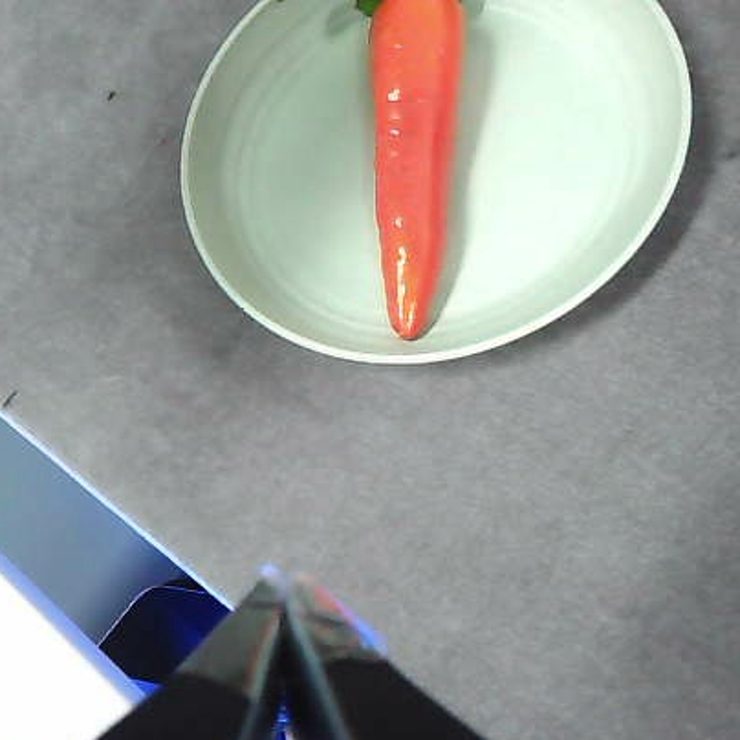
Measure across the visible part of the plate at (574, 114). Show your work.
Actual size ≈ 18.9 cm
Opposite edges: (182, 181), (676, 181)
Size in the image = 676 - 182 = 494 px
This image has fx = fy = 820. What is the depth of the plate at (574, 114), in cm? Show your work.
Depth = focal length * actual size / size in the image = 820 * 18.9 / 494 = 31.4 cm
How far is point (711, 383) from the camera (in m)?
0.294
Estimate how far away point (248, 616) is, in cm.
11.2
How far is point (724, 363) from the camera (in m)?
0.295
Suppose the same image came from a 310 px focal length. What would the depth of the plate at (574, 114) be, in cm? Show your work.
Depth = focal length * actual size / size in the image = 310 * 18.9 / 494 = 11.9 cm
